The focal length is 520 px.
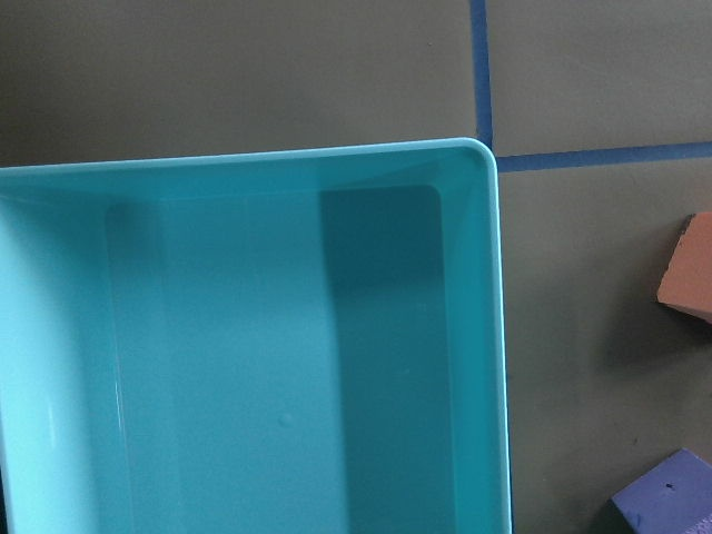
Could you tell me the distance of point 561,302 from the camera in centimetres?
33.9

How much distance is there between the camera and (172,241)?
13.37 inches

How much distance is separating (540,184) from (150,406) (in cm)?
29.6

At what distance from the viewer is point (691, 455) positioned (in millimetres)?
335

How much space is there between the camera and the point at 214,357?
34.4 centimetres

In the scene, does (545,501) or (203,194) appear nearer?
(203,194)

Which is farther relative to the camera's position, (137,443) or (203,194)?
(137,443)

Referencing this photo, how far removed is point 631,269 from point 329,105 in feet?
0.732

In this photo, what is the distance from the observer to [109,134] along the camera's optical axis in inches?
13.27

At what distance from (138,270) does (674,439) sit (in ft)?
1.226

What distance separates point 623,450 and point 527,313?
0.113m

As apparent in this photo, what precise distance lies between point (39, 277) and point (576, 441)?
34.7 cm

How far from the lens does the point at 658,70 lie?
1.076ft

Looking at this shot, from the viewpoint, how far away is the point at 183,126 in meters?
0.336

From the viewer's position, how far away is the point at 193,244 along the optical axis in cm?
33.9

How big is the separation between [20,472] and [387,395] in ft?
0.693

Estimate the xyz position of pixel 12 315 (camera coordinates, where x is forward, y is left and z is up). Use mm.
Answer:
(266, 178, -23)

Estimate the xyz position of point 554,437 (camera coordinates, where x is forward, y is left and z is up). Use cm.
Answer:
(34.6, -13.2, -11.2)

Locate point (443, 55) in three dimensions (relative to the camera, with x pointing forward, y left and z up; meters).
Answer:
(0.330, -0.055, 0.137)

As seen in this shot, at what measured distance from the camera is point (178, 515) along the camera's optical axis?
0.353 metres
